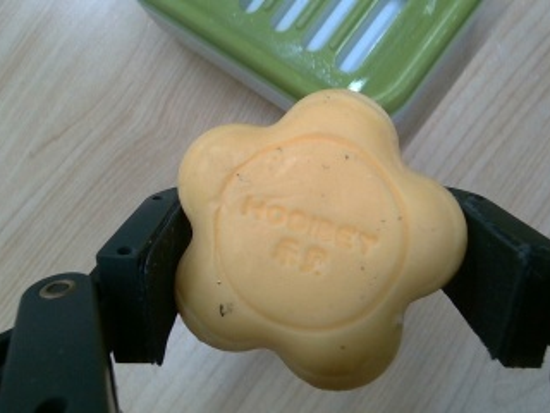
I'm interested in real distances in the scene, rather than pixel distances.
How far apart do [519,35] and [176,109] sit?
0.15 metres

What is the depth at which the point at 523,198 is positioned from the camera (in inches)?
5.49

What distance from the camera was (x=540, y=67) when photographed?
0.471ft

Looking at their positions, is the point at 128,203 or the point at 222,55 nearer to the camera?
the point at 222,55

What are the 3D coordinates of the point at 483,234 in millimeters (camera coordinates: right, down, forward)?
(41, 6, 74)

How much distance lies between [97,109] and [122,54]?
1.16 inches

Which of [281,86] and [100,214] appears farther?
[100,214]

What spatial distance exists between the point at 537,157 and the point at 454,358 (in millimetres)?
82

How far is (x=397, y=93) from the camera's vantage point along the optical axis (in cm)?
11.9

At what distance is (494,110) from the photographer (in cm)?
14.6

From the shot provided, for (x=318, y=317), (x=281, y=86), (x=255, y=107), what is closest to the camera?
(x=318, y=317)

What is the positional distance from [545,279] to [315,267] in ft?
0.13

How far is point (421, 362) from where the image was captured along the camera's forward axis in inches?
5.49

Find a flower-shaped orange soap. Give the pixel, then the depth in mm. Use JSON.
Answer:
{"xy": [320, 233], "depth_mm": 64}

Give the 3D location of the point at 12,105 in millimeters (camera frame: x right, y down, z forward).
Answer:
(-134, -52, 189)

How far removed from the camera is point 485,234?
73mm

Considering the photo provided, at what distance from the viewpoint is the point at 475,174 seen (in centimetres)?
14.4

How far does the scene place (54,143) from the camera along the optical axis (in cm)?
18.1
